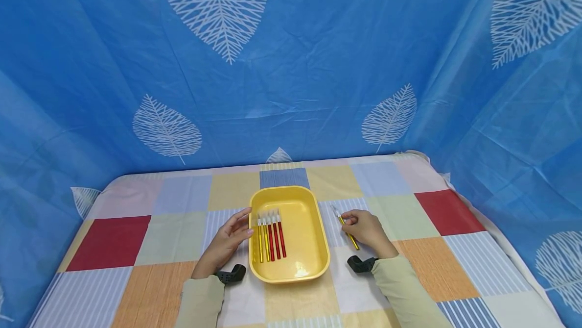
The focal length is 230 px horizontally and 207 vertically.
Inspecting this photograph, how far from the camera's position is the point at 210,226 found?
57.4cm

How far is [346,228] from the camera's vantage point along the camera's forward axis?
1.789 feet

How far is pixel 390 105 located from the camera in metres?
0.629

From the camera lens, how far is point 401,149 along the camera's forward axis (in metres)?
0.789

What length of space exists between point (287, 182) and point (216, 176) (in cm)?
21.7

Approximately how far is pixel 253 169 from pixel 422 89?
533 mm

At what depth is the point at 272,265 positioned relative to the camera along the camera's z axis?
50.5 cm

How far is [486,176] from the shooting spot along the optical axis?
0.569 meters

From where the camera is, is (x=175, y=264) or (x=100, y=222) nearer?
(x=175, y=264)

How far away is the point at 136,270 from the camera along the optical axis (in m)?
0.493

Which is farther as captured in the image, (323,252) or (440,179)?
(440,179)

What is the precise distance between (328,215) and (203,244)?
0.318 m

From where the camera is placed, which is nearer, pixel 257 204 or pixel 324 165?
pixel 257 204

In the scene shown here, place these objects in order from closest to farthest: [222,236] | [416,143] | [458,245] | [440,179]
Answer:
[222,236] → [458,245] → [440,179] → [416,143]

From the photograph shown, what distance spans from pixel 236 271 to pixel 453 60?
0.731m

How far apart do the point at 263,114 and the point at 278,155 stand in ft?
0.582

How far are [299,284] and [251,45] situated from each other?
0.556 meters

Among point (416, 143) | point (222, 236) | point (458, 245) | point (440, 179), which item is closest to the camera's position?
point (222, 236)

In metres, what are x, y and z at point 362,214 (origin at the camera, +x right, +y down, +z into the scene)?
(0.164, 0.127, 0.531)

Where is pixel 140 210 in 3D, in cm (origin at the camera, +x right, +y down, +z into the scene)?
(-39.9, 13.8, 59.7)

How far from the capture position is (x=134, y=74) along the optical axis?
0.468 m

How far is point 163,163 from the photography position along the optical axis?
2.280 ft

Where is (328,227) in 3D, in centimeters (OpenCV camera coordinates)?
(9.3, 17.8, 58.2)
